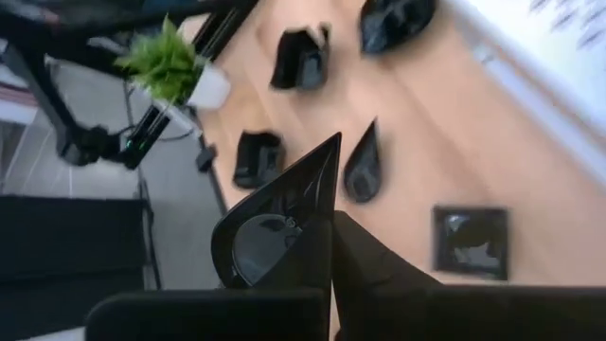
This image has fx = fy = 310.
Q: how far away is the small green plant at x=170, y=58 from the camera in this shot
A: 0.454 meters
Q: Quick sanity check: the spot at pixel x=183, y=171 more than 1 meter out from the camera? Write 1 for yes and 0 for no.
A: 1
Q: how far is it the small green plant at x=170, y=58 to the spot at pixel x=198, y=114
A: 0.158 meters
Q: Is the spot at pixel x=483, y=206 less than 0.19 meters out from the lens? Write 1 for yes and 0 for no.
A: 0
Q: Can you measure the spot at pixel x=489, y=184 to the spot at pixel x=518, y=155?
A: 0.033 meters
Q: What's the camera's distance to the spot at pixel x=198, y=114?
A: 0.603 meters
